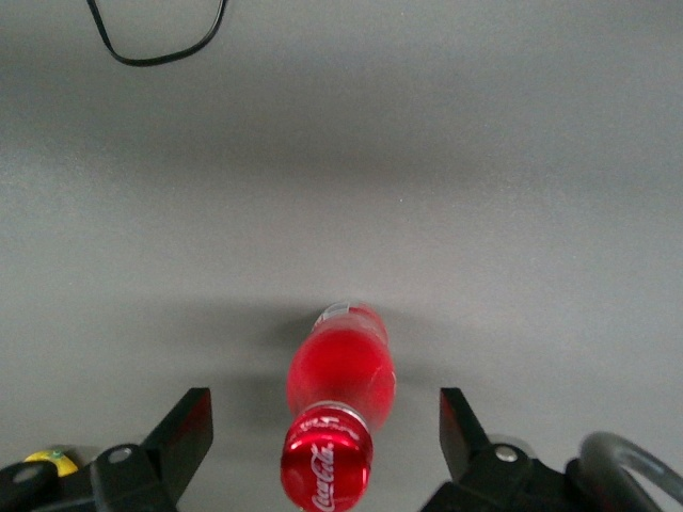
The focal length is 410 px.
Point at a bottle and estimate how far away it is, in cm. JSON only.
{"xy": [343, 378], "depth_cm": 15.3}
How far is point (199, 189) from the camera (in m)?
0.297
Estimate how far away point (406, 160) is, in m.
0.292
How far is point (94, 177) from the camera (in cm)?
29.9
